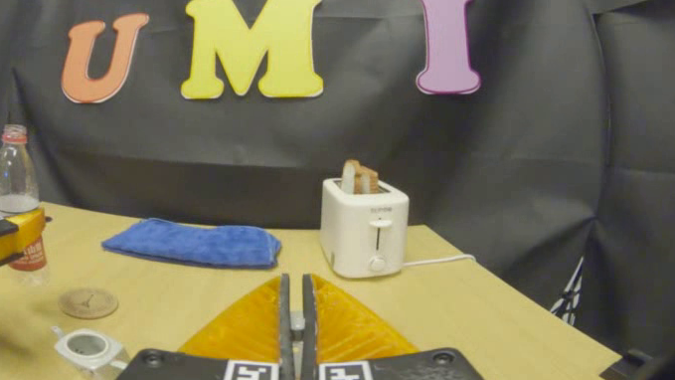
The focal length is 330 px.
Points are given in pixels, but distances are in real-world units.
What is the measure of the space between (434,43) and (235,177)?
56.1 centimetres

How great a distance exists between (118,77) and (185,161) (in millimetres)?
349

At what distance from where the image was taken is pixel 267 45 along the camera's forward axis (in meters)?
0.654

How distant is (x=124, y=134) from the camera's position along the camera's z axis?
2.252 feet

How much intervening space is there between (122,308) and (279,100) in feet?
1.846

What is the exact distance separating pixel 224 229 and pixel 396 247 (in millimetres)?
365

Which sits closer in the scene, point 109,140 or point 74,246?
point 74,246

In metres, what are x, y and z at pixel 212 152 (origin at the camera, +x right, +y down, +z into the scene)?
(-0.287, -0.091, 0.693)

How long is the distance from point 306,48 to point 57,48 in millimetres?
870

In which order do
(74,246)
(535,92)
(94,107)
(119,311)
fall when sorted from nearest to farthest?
(119,311), (74,246), (535,92), (94,107)

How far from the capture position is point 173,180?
71.0cm

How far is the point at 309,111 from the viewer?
67.3 cm

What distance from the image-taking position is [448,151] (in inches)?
26.68

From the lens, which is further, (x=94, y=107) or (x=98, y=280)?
(x=94, y=107)

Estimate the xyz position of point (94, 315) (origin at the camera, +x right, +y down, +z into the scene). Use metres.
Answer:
(-0.310, 0.216, 0.311)

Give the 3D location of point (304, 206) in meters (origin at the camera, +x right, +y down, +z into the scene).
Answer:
(-0.074, 0.044, 0.733)

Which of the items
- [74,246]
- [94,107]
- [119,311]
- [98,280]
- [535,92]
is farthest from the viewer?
[94,107]

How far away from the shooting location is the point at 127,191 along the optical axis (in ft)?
2.360

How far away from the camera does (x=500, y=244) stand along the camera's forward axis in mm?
677

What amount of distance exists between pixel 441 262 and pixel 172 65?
79.4 cm

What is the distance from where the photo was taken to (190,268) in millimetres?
529

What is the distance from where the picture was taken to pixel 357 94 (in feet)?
2.150
